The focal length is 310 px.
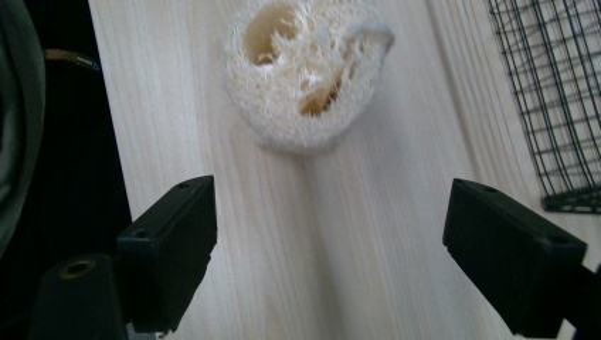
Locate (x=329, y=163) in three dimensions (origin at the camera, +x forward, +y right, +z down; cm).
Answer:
(18.6, 1.8, -0.4)

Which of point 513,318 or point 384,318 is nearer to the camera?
point 513,318

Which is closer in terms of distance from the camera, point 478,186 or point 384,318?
point 478,186

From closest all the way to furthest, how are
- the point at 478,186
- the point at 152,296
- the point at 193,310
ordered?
the point at 152,296
the point at 478,186
the point at 193,310

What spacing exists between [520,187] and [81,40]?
39.3 centimetres

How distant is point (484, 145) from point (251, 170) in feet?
0.469

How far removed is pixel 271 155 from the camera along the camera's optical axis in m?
0.186

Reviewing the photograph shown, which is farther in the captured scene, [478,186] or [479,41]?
[479,41]

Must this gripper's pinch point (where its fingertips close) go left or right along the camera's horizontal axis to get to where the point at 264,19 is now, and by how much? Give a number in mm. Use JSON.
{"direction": "left", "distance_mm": 21}

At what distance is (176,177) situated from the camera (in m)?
0.185

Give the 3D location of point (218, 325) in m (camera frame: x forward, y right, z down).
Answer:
(0.178, -0.047, 0.090)

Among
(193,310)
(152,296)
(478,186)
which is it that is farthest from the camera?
(193,310)

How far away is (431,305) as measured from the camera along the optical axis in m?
0.180

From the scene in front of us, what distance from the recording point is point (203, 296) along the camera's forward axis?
17.9cm

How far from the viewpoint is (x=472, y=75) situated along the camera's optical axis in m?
0.192

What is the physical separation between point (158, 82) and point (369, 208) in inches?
5.92

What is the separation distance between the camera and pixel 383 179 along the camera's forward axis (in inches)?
7.32

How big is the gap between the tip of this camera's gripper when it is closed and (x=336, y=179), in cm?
7.4

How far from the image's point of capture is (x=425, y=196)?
185mm

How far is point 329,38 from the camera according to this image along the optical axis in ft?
0.332

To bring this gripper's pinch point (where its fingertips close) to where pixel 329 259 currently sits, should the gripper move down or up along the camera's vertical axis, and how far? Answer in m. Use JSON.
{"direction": "down", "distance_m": 0.047}

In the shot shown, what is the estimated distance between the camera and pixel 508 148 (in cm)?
18.8

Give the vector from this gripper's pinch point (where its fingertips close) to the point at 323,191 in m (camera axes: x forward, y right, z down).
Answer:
(0.073, 0.005, 0.007)

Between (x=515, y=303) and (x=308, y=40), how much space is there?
0.093 metres

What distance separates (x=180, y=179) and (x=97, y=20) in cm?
11.5

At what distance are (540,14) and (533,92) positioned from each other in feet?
0.167

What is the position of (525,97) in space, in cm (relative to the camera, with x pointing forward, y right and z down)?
(19.1, 14.1, -4.6)
